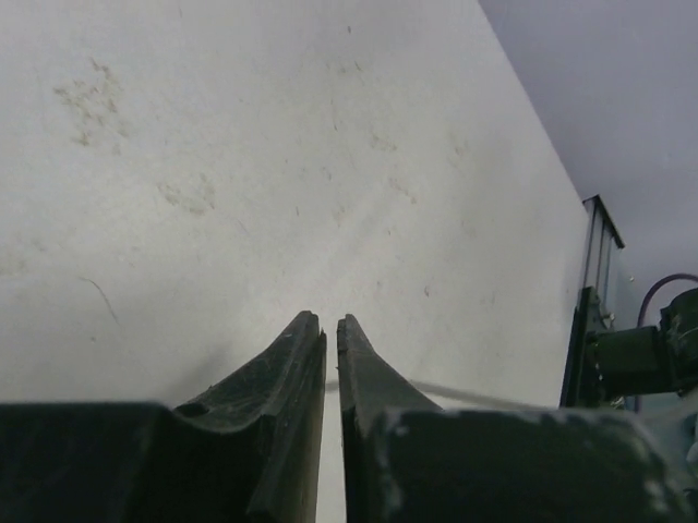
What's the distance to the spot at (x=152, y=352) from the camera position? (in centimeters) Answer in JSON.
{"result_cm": 16.3}
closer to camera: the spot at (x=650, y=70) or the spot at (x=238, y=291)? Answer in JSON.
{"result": "spot at (x=238, y=291)"}
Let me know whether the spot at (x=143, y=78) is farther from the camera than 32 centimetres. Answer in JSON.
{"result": false}
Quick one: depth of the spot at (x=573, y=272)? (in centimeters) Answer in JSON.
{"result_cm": 52.1}
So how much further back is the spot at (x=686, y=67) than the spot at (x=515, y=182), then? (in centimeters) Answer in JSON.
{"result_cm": 9.3}
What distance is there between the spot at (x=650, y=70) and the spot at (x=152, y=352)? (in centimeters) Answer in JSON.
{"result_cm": 65.9}
